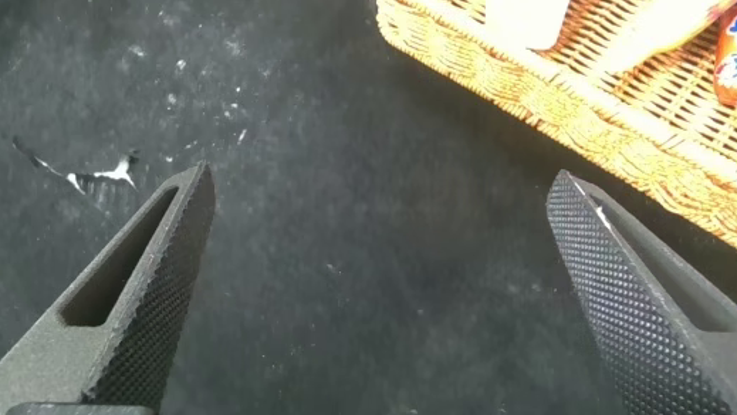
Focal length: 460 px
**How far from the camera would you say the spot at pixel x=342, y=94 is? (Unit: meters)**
0.309 meters

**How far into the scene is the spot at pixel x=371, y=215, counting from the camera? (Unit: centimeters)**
28.7 centimeters

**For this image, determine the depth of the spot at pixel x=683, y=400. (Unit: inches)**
3.0 inches

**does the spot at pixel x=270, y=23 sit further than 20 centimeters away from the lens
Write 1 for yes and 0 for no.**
1

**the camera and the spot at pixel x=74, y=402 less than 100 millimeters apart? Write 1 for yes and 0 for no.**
1

